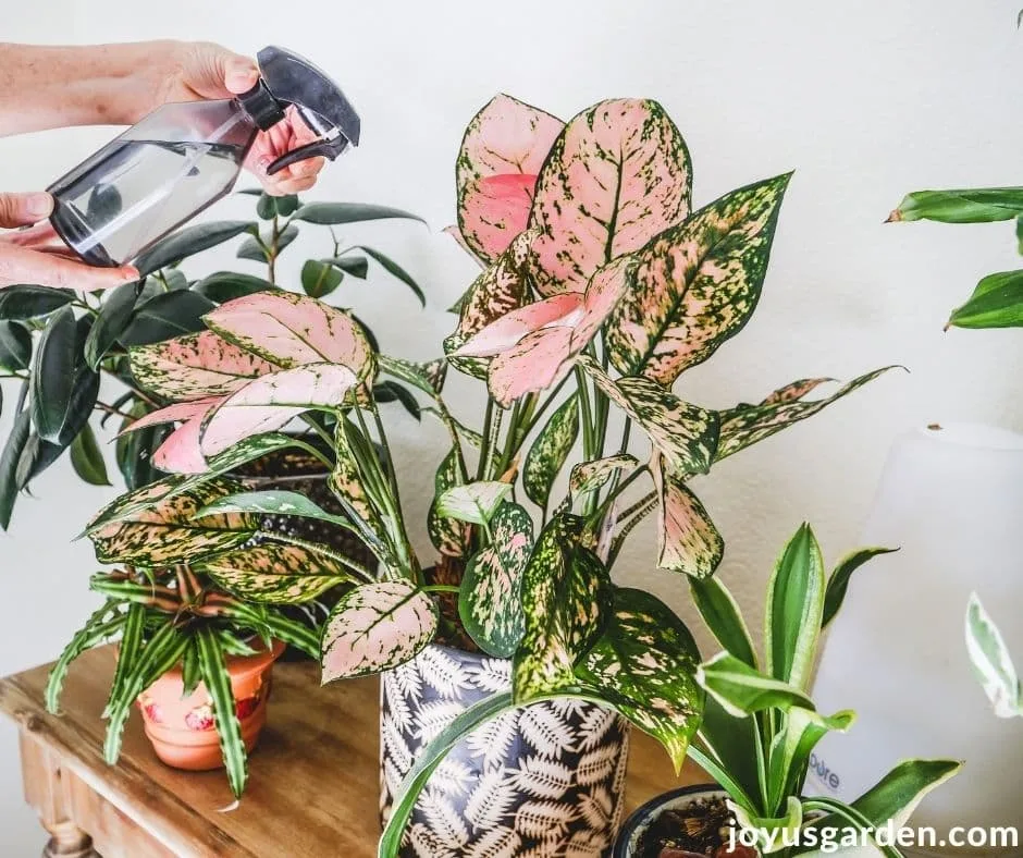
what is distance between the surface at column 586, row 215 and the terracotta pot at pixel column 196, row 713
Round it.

46 cm

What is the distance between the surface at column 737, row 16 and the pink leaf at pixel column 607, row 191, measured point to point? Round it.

29 cm

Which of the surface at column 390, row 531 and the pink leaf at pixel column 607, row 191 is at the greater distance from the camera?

the surface at column 390, row 531

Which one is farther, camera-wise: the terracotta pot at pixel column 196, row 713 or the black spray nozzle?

the terracotta pot

